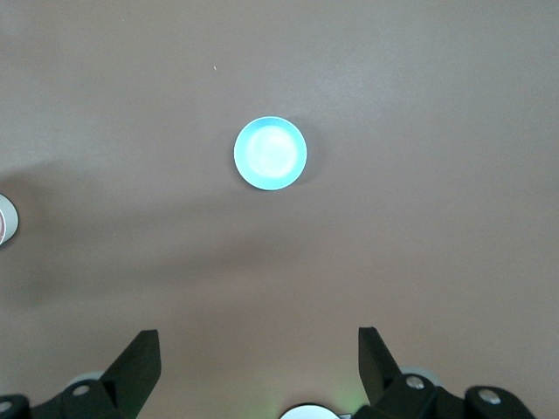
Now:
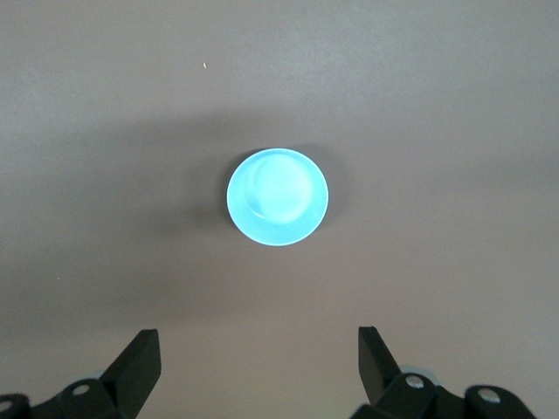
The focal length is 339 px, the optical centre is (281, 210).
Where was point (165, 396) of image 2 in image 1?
[193, 334]
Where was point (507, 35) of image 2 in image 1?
[423, 27]
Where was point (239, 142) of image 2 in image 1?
[242, 117]
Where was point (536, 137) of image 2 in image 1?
[459, 97]
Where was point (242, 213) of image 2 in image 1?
[245, 166]
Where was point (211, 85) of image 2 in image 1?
[220, 79]
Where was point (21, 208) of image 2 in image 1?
[88, 177]
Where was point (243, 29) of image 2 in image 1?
[240, 39]
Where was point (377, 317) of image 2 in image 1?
[359, 252]
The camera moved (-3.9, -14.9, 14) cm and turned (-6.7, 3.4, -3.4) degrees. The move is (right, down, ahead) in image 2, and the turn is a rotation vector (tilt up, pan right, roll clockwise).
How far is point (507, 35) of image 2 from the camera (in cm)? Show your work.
Same point in image 1: (423, 27)
Lens distortion: small
With the camera's turn undone = (423, 27) rotated by (6.7, -3.4, 3.4) degrees = (421, -14)
Disparity in x = 421 - 507 = -86 px
Pixels from centre = 421 - 281 = 140 px
Depth = (focal length * move right - pixels from centre * move ahead) / disparity = (339 * (-3.9) - 140 * 14) / (-86) = (-1322.1 - 1960) / (-86) = -3282.1 / (-86) = 38.2 cm
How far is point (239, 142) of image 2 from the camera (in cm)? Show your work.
Same point in image 1: (242, 117)
Lens distortion: small
With the camera's turn undone = (242, 117) rotated by (6.7, -3.4, 3.4) degrees = (227, 69)
Disparity in y = 69 - 142 = -73 px
Pixels from centre = 69 - 210 = -141 px
Depth = (focal length * move down - pixels from centre * move ahead) / disparity = (339 * (-14.9) - (-141) * 14) / (-73) = (-5051.1 - (-1974)) / (-73) = -3077.1 / (-73) = 42.2 cm
